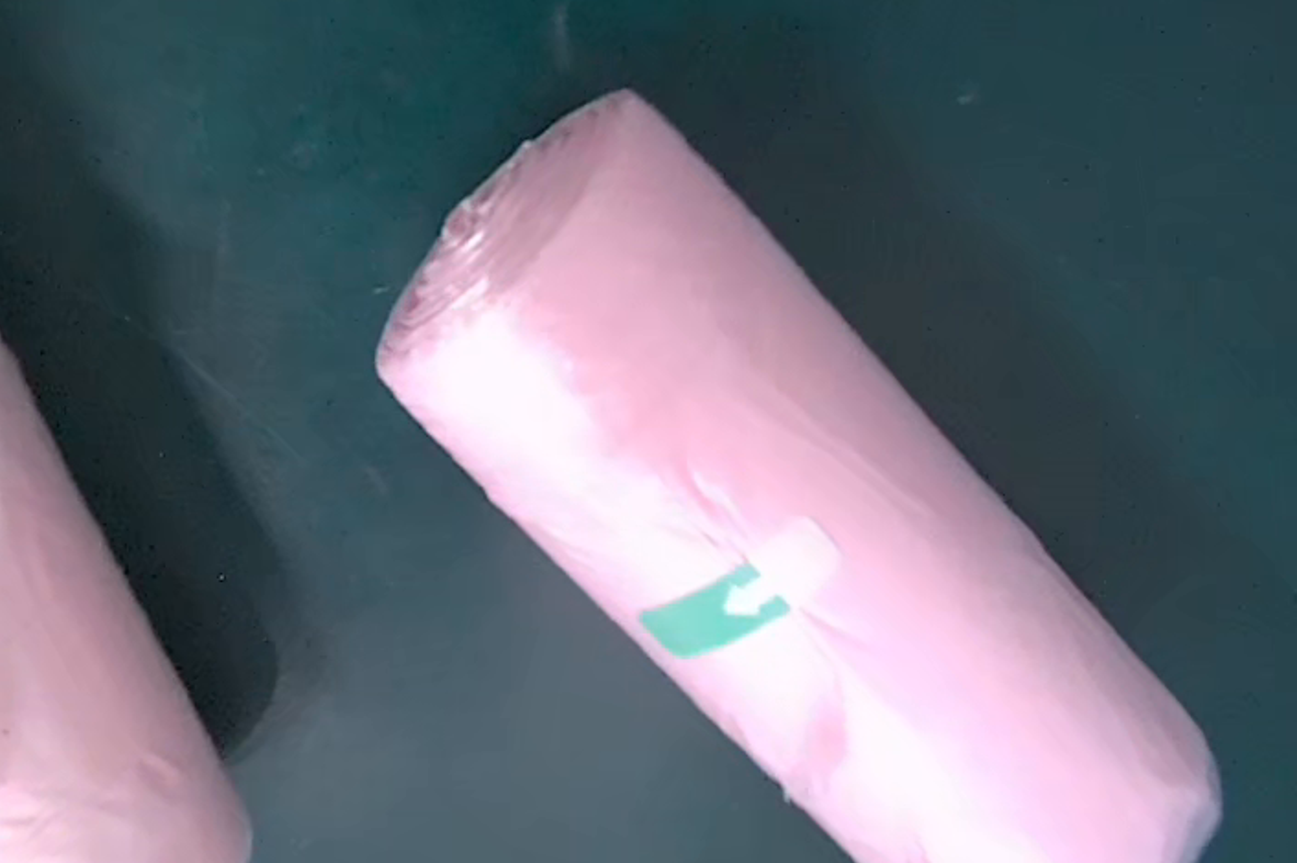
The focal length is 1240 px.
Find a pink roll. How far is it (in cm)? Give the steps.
Location: (618, 349)
Opposite edges: (679, 681), (941, 437)
Span in pixels = √((941 - 679)² + (681 - 437)²) = 358 px
True span ≈ 4.9 cm
Distance from the camera = focal length × true span / span in pixels = 1240 × 4.9 / 358 = 17.0 cm
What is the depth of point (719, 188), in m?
0.169
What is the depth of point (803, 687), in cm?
17.3
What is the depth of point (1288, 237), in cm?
20.5
